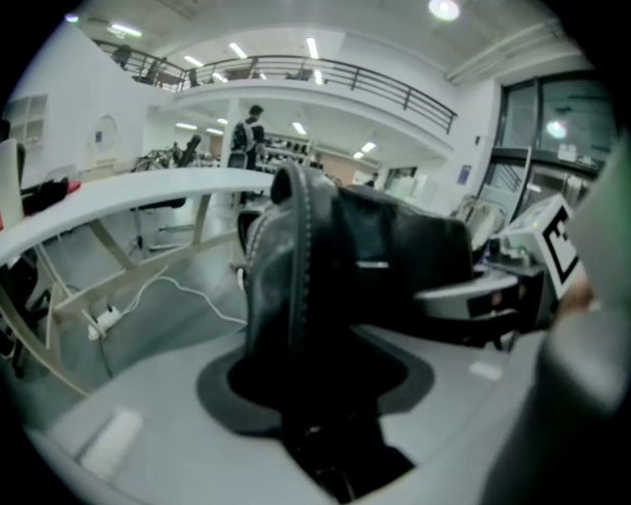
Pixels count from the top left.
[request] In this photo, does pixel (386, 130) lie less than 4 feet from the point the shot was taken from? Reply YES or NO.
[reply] NO
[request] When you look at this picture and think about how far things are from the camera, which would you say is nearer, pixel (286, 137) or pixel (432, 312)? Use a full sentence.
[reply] Of pixel (286, 137) and pixel (432, 312), nearest the camera position is pixel (432, 312).
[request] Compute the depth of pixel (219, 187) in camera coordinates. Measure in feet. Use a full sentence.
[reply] Seen from the camera, pixel (219, 187) lies at a depth of 1.0 feet.
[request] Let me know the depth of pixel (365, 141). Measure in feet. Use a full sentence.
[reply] The distance between the lens and pixel (365, 141) is 12.6 feet.
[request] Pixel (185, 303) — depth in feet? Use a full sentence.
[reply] The z-distance from the camera to pixel (185, 303) is 2.4 feet.
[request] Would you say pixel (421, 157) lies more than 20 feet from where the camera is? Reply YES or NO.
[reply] NO
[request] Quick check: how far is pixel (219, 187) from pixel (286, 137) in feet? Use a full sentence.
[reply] A string stretched from pixel (219, 187) to pixel (286, 137) would measure 13.8 feet.
